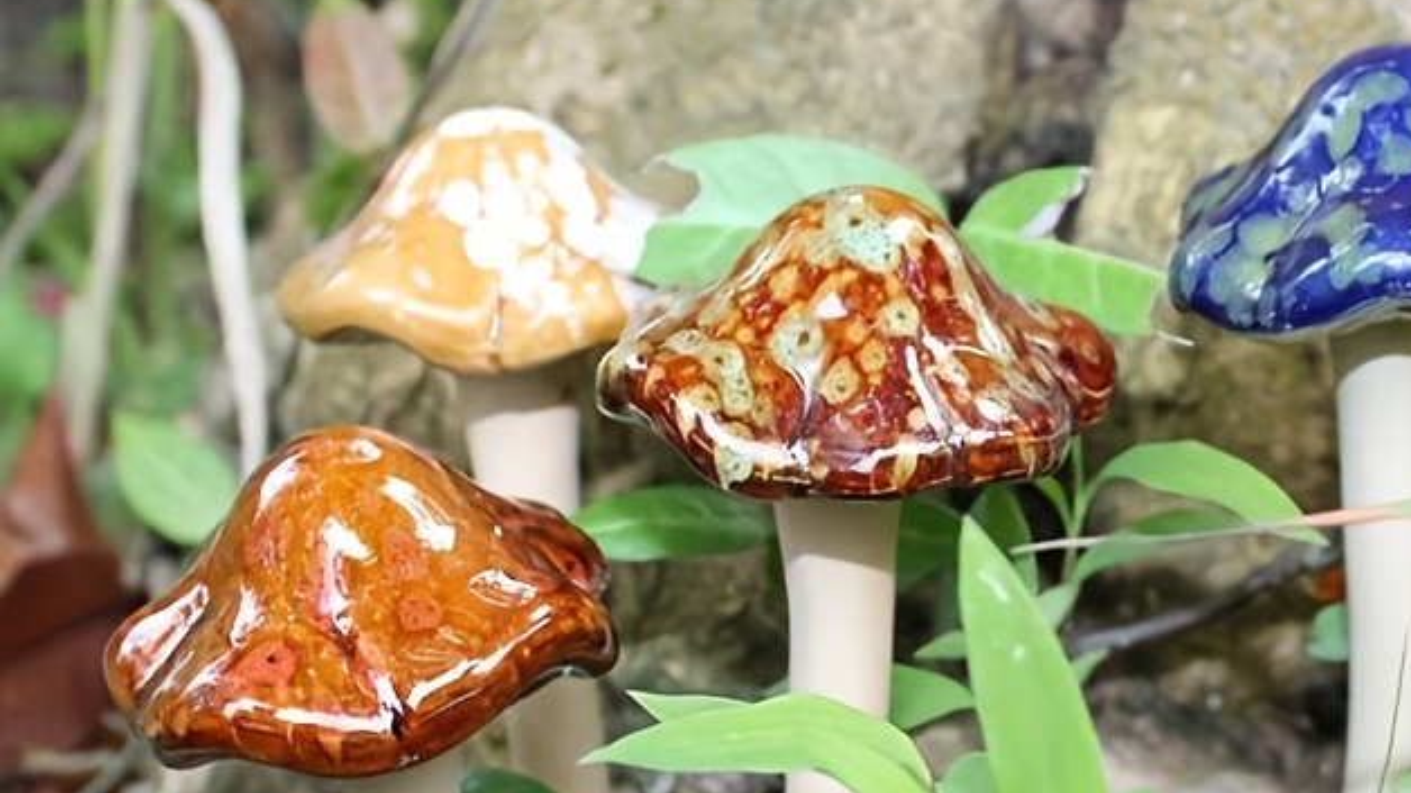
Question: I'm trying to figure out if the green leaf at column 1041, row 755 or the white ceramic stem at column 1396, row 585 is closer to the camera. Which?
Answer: The closer one is the green leaf.

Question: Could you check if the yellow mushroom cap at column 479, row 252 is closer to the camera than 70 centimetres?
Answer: yes

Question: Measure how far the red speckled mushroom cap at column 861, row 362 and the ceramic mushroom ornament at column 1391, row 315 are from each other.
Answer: My estimate is 6.2 centimetres.

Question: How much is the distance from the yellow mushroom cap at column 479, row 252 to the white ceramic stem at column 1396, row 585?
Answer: It comes to 11.6 centimetres.

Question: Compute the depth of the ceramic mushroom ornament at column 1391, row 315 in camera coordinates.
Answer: The ceramic mushroom ornament at column 1391, row 315 sits about 30.9 centimetres away.

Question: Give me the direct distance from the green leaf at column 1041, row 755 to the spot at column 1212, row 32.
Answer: Estimated: 17.8 centimetres.

